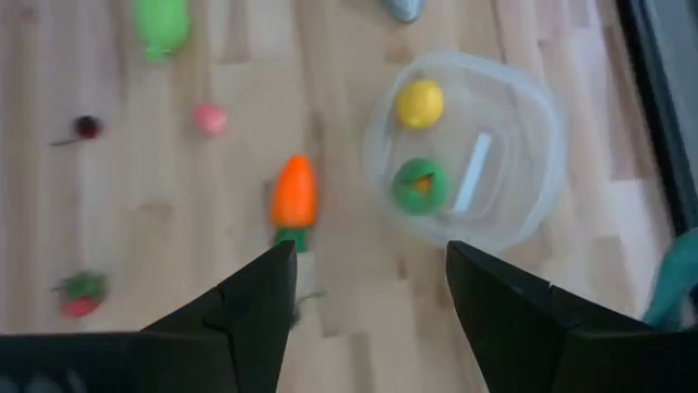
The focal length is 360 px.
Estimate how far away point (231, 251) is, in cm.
34.2
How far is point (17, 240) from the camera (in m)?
0.34
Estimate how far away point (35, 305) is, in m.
0.33
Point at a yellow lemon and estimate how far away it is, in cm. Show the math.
Location: (420, 100)
Endpoints: (419, 79), (419, 129)
Size in pixels = 129 - 79 = 50 px
Physical size: about 4.8 cm
Distance = focal length * physical size / size in pixels = 360 * 4.8 / 50 = 34.6 cm
